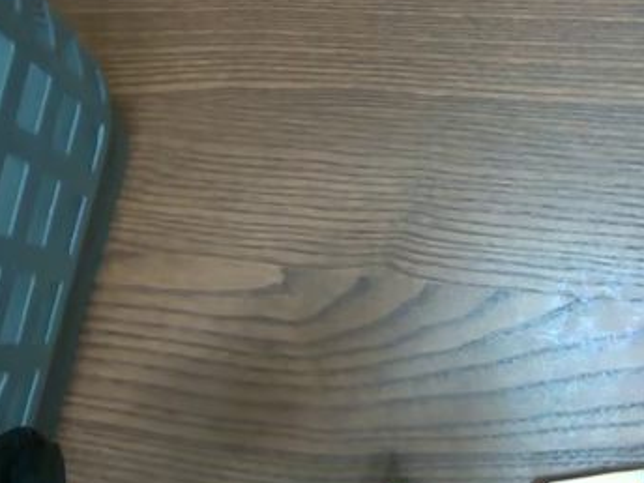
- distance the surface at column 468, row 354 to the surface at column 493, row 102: 118 millimetres
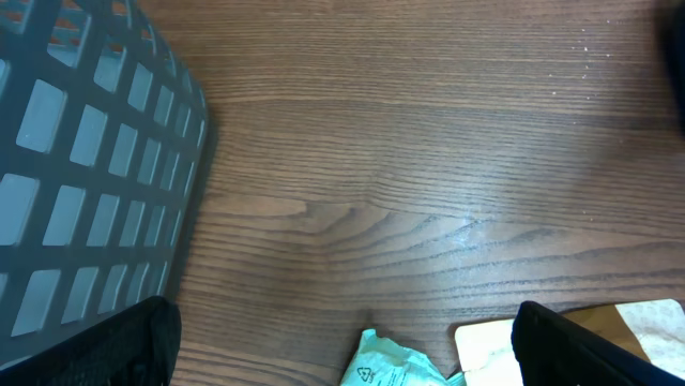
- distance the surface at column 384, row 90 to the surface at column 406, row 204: 97 millimetres
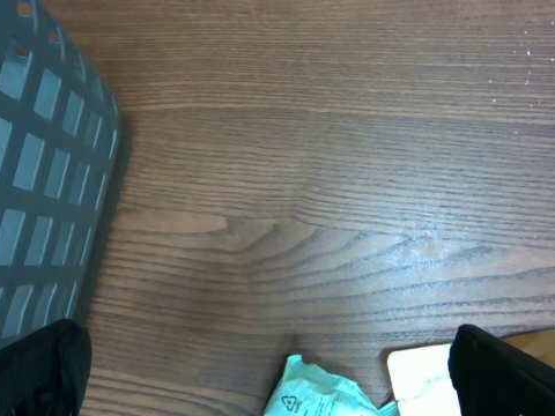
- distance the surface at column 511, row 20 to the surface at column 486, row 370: 303 millimetres
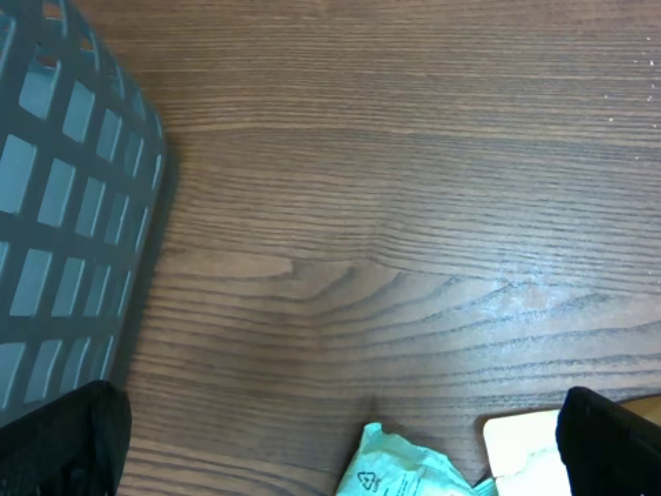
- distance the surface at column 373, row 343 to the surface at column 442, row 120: 147 millimetres
